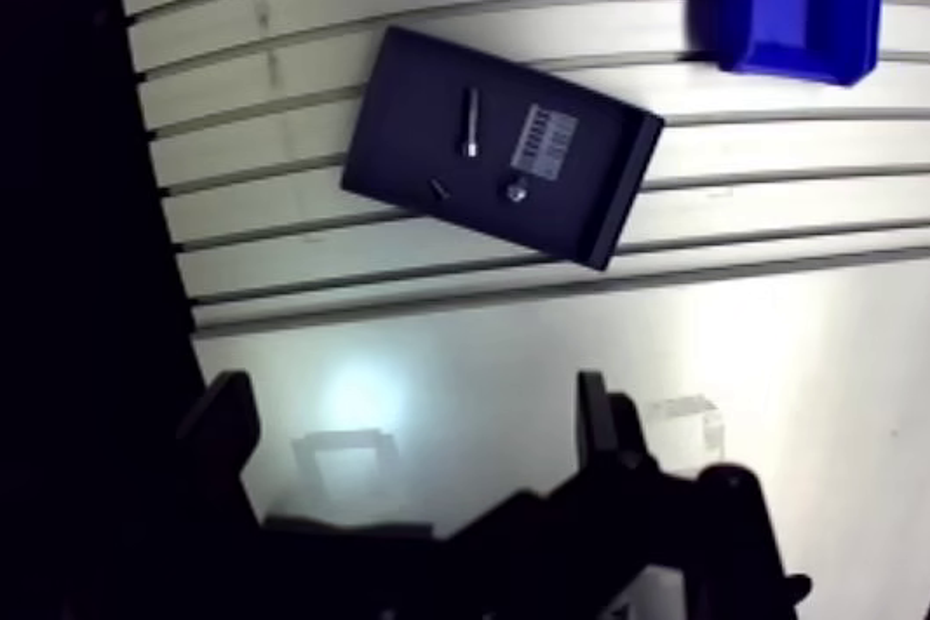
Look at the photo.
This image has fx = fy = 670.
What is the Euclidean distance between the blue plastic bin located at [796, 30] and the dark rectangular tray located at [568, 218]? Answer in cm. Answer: About 24 centimetres.
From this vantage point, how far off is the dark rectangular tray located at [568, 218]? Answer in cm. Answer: About 51 centimetres.
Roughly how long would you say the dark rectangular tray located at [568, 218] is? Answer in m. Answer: About 0.21 metres.
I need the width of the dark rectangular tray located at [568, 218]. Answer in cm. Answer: About 13 centimetres.
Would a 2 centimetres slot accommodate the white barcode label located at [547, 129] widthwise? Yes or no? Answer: No.
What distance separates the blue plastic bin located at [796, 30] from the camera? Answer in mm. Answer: About 461 millimetres.
